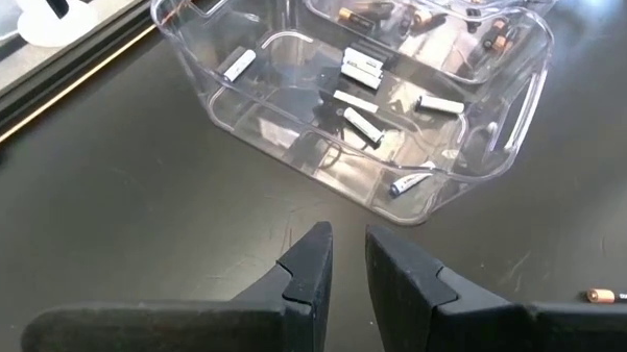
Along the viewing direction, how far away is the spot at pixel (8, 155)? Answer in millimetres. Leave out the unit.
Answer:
284
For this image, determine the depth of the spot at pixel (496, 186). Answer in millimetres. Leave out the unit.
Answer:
293
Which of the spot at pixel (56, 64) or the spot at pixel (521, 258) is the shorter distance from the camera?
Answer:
spot at pixel (521, 258)
